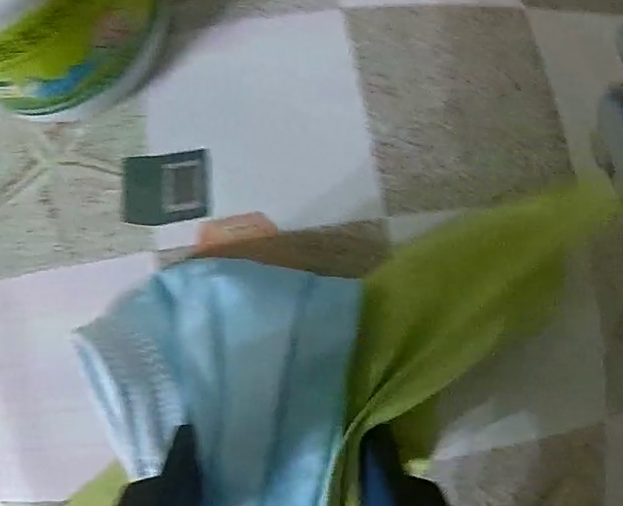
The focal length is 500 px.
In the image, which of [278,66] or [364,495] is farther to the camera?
[278,66]

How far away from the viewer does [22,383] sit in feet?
0.404

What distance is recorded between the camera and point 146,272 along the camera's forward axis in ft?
0.424

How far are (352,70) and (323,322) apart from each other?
0.247ft

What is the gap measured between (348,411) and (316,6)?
11.7cm

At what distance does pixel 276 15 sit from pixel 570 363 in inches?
5.29

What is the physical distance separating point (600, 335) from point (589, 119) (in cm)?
6.8

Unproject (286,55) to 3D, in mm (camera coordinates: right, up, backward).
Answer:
(-7, 58, -139)

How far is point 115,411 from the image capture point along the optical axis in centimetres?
10.7

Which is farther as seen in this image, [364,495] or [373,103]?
[373,103]

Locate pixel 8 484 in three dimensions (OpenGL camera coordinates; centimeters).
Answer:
(-9.1, -6.7, -11.8)

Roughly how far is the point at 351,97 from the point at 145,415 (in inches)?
3.95

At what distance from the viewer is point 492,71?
140 millimetres

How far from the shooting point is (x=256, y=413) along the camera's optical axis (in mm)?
104

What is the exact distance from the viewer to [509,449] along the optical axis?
4.92 inches

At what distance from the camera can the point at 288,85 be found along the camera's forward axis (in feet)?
0.452

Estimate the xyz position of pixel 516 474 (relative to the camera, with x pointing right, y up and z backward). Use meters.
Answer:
(0.060, -0.061, -0.124)

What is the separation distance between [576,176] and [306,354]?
99 mm

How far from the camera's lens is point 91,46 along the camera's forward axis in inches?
4.06

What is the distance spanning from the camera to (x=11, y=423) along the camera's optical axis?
0.121 m
